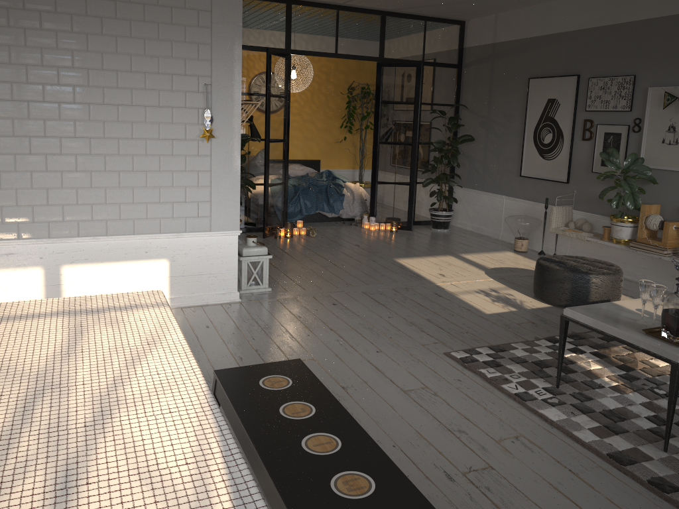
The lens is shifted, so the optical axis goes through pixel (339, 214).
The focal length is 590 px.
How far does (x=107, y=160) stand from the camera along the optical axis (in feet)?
14.0

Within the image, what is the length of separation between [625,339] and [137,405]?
8.10ft

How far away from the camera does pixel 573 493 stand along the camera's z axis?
2.47 metres

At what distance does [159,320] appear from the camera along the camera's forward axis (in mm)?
2094

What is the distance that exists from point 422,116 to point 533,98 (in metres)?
1.72

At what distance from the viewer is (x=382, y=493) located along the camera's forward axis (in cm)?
169

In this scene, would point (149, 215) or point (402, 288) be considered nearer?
point (149, 215)

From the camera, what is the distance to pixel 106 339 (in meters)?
1.90

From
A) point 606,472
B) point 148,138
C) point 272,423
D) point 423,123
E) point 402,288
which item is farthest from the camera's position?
point 423,123

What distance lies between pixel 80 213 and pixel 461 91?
6020mm

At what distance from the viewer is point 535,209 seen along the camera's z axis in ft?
24.1

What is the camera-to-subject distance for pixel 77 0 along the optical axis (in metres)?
4.02

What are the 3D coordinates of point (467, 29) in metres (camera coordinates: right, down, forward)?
(1.86, -2.68, 8.48)

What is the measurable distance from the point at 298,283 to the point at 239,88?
188 centimetres

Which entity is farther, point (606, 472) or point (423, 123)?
point (423, 123)

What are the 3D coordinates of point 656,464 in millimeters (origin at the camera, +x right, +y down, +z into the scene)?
(1450, 1145, 2686)

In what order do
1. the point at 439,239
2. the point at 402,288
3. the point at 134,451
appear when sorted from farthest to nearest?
the point at 439,239 > the point at 402,288 > the point at 134,451

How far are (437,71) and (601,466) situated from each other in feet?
21.8

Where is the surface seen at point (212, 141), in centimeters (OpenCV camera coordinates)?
(-98, -56, 454)

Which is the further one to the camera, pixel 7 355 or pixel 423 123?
pixel 423 123

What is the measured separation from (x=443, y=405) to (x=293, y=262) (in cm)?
324

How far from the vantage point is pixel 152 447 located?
4.26 feet

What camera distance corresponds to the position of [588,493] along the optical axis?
2.48 meters
